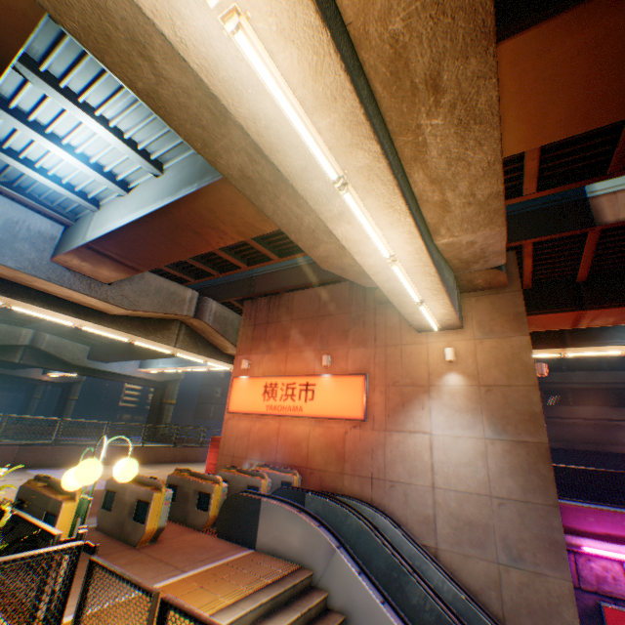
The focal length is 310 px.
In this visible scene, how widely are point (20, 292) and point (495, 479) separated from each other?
17126mm

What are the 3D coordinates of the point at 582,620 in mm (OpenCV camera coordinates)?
(8425, 9613, 9750)

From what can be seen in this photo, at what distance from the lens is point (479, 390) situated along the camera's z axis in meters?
9.66

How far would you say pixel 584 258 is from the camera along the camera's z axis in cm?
1101

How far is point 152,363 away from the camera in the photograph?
3456 centimetres

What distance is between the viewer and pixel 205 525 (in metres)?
7.98

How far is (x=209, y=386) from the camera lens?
5119cm

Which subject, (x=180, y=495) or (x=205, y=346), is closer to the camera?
(x=180, y=495)

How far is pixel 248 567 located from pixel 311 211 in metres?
7.14

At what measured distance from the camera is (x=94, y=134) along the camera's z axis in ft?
26.6

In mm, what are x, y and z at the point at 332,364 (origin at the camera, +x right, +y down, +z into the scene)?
(809, 2111, 12625)

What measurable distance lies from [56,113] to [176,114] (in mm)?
5474

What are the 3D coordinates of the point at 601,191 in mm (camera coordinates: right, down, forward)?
(9119, -3811, 9875)

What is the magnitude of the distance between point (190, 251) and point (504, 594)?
1276cm

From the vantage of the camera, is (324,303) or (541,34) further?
(324,303)

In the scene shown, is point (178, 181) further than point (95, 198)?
No

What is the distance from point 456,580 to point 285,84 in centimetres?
1154

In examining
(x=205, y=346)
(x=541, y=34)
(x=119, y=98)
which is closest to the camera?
(x=541, y=34)

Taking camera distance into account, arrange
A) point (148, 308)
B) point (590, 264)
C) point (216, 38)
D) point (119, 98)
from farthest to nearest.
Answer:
point (148, 308), point (590, 264), point (119, 98), point (216, 38)

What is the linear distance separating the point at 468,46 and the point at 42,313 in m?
16.2

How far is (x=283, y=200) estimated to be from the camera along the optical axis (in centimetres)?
627

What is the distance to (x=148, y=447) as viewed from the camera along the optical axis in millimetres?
18969

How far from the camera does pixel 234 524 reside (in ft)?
24.5
